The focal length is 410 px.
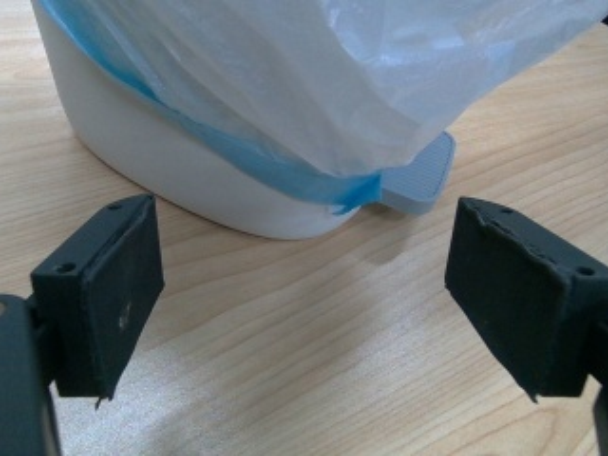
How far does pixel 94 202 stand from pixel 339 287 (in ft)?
0.41

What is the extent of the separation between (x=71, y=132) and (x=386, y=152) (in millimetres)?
180

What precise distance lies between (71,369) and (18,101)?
0.22 metres

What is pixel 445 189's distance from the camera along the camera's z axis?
0.864ft

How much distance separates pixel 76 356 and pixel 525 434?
17.7 cm

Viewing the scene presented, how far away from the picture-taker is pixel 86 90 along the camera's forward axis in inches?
6.52

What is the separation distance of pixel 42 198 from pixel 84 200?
0.061 feet

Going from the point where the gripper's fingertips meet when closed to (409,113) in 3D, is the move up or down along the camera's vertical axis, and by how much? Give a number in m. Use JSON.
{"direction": "up", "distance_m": 0.032}

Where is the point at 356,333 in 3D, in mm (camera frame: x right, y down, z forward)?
(23, 47, 185)

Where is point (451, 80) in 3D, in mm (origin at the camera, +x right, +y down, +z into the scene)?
(37, -38, 107)

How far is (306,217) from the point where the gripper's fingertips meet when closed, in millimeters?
77

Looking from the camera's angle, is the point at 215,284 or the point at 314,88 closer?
the point at 314,88

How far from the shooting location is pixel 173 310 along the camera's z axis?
6.76 inches

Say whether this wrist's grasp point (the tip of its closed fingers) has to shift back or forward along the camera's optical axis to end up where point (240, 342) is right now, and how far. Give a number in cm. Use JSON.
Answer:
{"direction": "forward", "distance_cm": 5.7}

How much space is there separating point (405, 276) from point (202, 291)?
101 mm

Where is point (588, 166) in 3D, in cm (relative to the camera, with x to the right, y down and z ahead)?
(21.0, -4.6, 31.7)

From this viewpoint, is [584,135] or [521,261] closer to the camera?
[521,261]

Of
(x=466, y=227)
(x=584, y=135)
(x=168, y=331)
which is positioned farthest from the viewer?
(x=584, y=135)

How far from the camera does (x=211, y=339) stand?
16.8cm

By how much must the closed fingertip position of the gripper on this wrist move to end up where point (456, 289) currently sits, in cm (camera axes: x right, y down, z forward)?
(3.6, 1.4, -0.3)

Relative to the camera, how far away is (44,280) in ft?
0.22

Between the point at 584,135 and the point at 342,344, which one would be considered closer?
the point at 342,344

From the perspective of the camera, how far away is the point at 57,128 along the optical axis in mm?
218

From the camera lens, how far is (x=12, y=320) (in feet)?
0.21

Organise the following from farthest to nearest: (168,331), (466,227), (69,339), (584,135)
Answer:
(584,135), (168,331), (466,227), (69,339)

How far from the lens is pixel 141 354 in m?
0.16

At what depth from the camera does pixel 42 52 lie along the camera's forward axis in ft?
0.84
